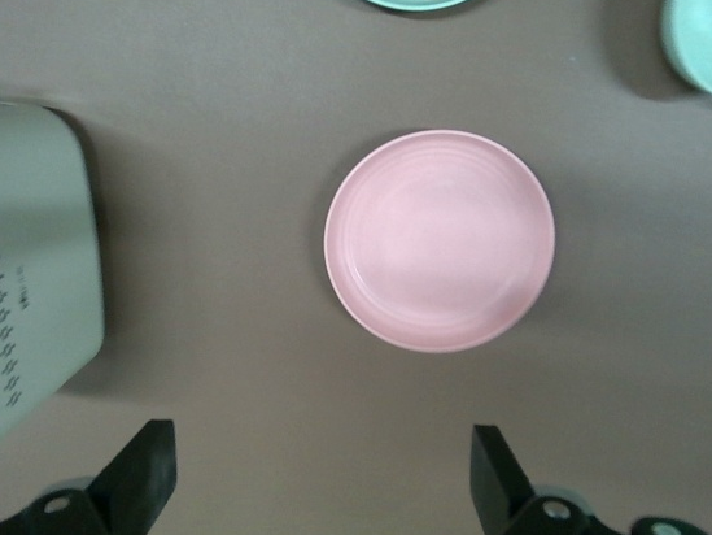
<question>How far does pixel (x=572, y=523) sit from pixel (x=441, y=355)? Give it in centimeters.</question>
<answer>roughly 39.8 cm</answer>
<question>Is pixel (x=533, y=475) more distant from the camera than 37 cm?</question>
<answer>yes</answer>
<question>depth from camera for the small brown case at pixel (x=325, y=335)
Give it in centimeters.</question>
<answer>not in the image</answer>
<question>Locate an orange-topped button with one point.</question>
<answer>not in frame</answer>
